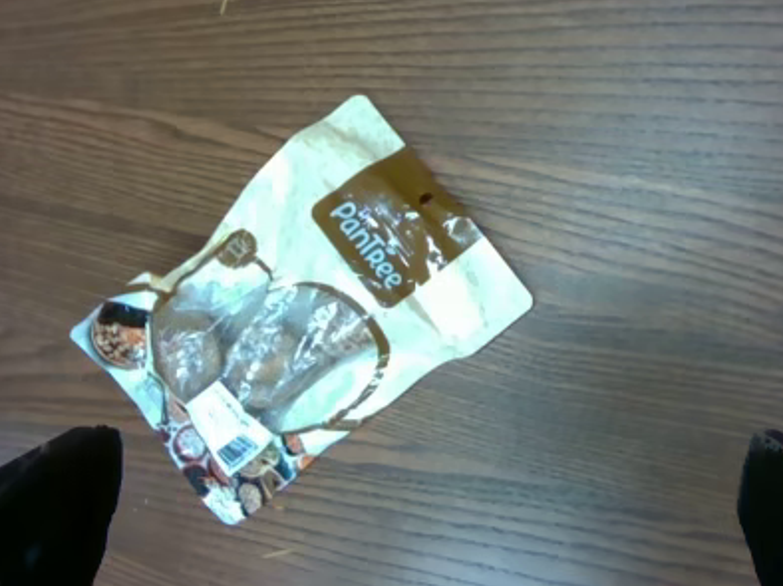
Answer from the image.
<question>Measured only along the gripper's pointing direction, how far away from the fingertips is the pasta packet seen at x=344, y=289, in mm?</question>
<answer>230 millimeters from the fingertips.</answer>
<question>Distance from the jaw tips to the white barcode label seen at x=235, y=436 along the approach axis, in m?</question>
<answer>About 0.213 meters along the axis.</answer>
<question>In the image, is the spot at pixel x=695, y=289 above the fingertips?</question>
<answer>Yes.</answer>
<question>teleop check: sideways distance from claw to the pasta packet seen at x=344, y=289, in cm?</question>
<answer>4.5 centimeters left, approximately.</answer>
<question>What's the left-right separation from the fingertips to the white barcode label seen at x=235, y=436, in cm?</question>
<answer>My estimate is 11.0 centimeters left.</answer>
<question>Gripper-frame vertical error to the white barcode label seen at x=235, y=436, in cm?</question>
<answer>It's 19.0 centimeters down.</answer>
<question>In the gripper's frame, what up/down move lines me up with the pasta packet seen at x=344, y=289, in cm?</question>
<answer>It's 10.3 centimeters down in the gripper's frame.</answer>
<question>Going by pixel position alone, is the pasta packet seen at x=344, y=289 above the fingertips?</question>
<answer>Yes.</answer>
